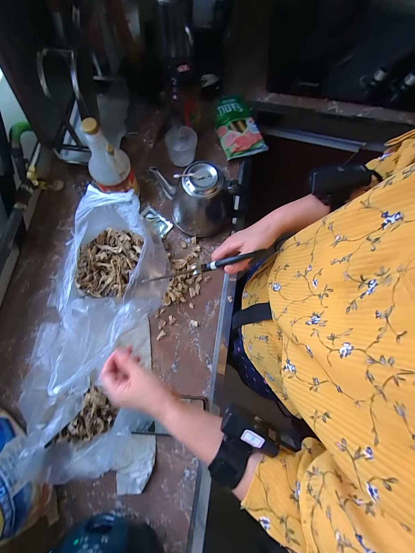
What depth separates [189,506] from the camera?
43.9cm

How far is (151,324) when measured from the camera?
508mm

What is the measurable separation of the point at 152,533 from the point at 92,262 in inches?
22.02

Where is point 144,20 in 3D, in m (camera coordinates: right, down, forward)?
(-0.166, -0.647, 0.550)

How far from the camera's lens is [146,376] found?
30.3 cm

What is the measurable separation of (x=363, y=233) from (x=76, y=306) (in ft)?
1.42

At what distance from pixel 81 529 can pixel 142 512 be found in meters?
0.12

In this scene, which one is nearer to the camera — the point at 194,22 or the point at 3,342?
the point at 3,342

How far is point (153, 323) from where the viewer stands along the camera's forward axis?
0.51m

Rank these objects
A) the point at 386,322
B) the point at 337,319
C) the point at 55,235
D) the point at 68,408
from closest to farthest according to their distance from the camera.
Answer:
the point at 386,322, the point at 337,319, the point at 68,408, the point at 55,235

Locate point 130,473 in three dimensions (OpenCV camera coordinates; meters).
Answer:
(-0.159, 0.400, 0.428)

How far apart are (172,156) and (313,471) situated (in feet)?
2.15

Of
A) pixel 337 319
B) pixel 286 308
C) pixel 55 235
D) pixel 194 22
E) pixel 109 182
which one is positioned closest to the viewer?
pixel 337 319

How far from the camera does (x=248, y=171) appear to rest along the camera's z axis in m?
0.78

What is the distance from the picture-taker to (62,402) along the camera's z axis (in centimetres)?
38.2

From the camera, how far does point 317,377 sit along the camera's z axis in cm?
25.0

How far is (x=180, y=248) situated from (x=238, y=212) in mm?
172

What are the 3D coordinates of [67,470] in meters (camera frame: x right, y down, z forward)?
(-0.255, 0.349, 0.368)

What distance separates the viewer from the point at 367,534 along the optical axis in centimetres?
17.0

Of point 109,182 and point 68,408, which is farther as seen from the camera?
point 109,182

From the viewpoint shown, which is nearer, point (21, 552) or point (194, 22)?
point (21, 552)

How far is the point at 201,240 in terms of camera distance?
0.56 meters

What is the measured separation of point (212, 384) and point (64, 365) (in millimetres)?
302
